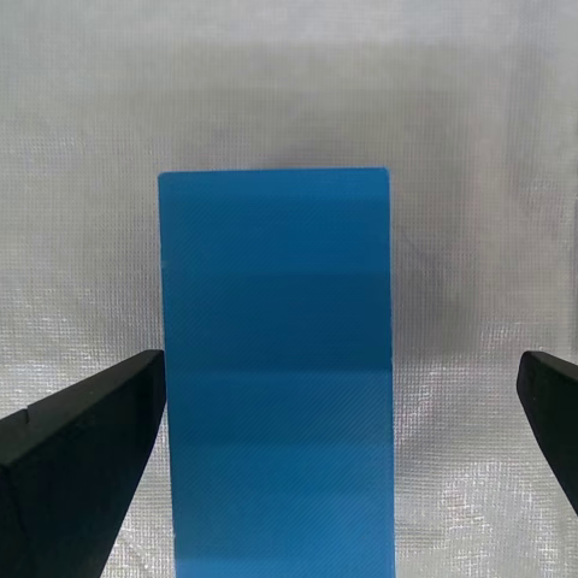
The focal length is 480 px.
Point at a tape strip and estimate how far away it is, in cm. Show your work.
Position in the image: (276, 255)
Edge pixels: (166, 376), (390, 372)
Span in the image = √((390 - 166)² + (376 - 372)²) = 224 px
True span ≈ 3.8 cm
Depth = focal length · true span / span in the image = 480 · 3.8 / 224 = 8.1 cm
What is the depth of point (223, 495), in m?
0.081
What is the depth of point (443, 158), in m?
0.115
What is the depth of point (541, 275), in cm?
11.6
